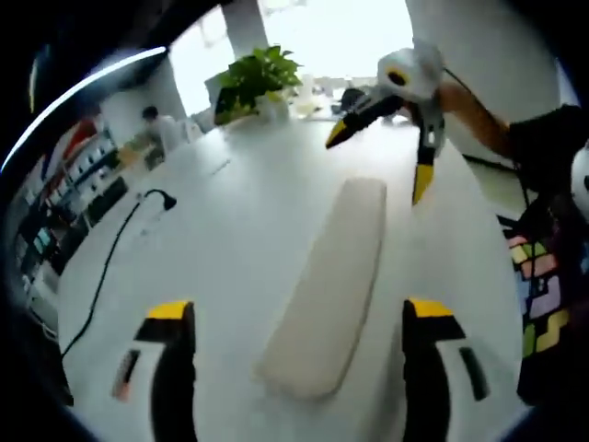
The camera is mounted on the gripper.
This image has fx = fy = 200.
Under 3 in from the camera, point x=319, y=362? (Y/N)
N
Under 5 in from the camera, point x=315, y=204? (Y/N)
N
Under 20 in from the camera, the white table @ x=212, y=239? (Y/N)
Y
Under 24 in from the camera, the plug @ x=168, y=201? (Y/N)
Y
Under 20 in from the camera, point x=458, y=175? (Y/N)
Y
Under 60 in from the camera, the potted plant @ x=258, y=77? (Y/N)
Y
